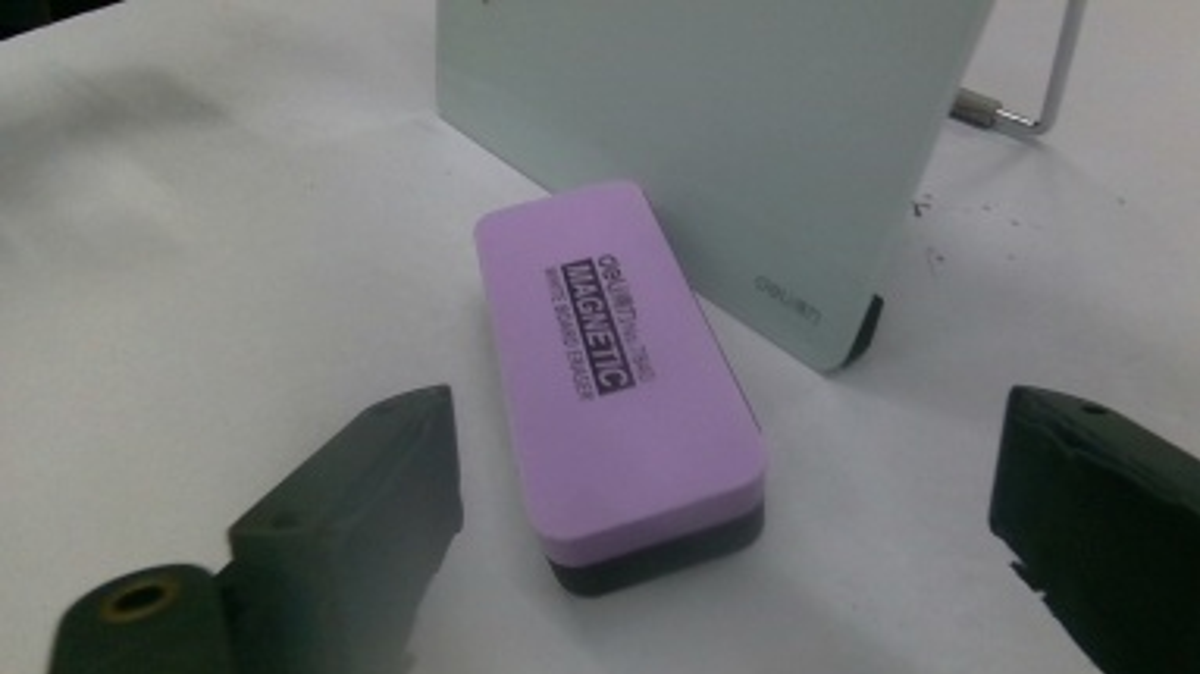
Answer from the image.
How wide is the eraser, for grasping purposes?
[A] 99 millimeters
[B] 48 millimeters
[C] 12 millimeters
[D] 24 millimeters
B

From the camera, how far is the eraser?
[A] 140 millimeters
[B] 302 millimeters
A

